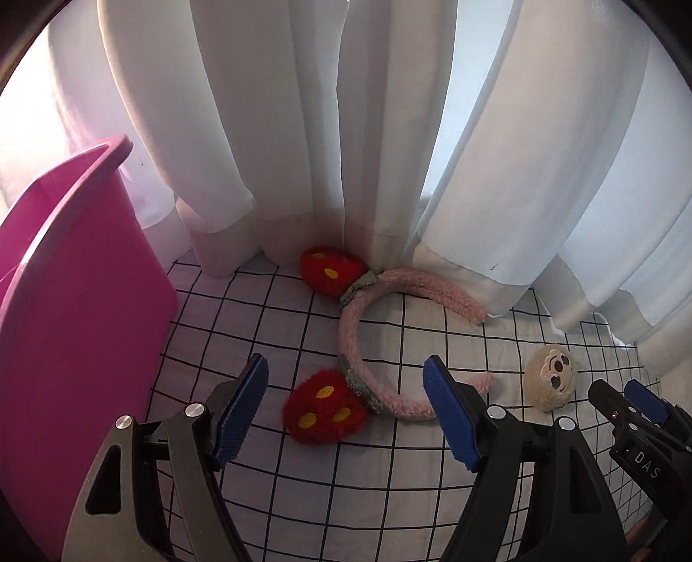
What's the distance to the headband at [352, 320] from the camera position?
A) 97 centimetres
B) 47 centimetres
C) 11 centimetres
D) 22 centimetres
D
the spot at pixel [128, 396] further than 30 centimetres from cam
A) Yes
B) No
B
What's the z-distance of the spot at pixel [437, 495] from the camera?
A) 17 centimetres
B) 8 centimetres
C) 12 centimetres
A
